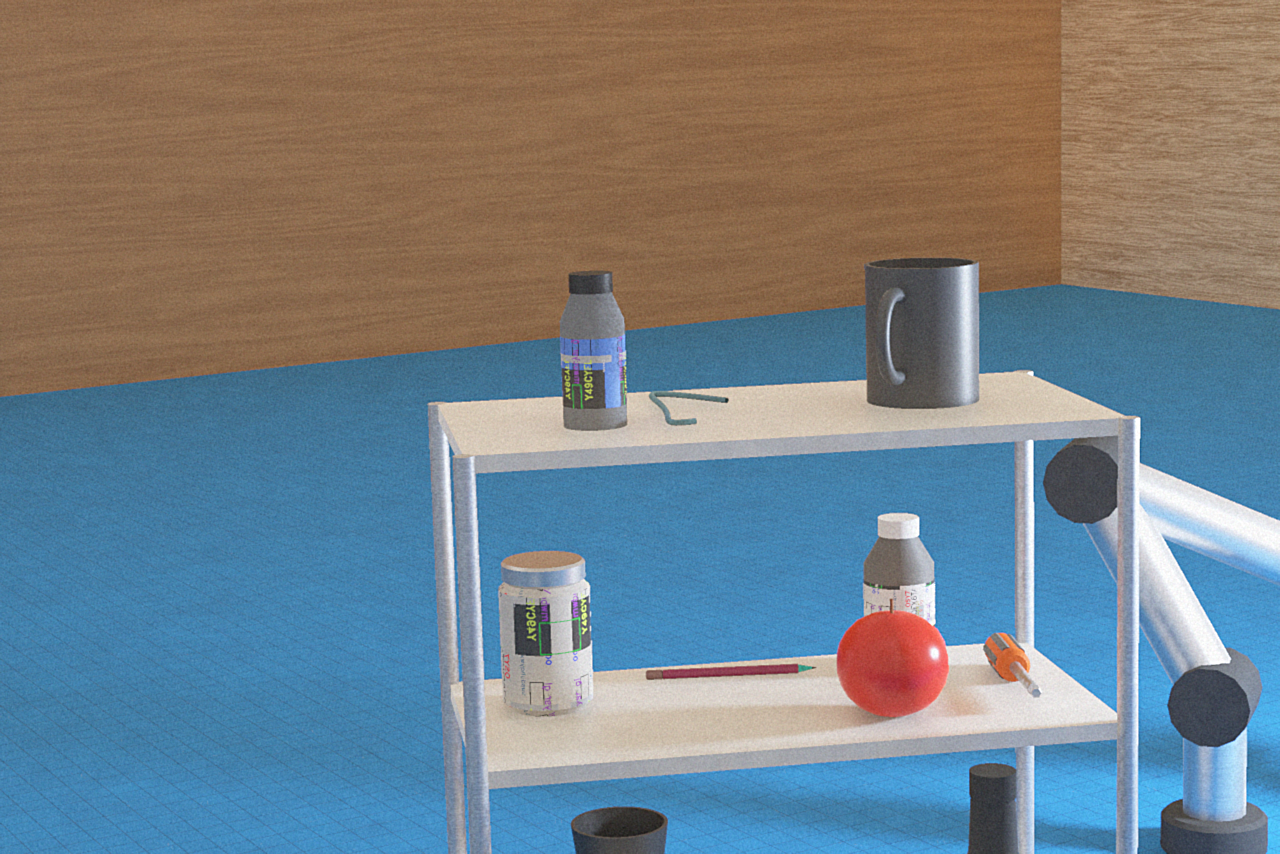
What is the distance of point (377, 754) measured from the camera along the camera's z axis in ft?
7.751

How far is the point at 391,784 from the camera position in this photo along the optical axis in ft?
7.438

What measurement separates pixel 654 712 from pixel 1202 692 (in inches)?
20.85

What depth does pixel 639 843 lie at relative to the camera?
6.061 feet

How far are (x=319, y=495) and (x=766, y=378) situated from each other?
51.86 inches

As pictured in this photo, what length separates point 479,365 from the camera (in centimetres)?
506.7

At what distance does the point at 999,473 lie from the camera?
370.5cm

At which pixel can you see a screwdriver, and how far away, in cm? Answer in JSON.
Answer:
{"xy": [1010, 661], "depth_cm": 173.3}

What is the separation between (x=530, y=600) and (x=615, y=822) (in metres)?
0.318

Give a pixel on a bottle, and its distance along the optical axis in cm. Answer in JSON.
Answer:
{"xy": [593, 355], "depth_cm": 160.4}

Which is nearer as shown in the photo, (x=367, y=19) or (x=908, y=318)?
(x=908, y=318)

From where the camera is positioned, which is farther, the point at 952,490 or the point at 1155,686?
the point at 952,490

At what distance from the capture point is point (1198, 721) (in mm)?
1970

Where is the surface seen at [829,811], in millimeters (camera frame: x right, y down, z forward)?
(171, 347, 2152)

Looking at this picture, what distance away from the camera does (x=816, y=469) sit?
3.783 meters

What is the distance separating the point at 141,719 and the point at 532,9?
3105 mm

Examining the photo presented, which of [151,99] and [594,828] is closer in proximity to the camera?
[594,828]

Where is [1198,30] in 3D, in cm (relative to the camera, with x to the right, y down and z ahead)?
(134.1, -95.2, 571.5)

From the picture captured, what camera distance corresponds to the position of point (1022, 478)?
5.991ft
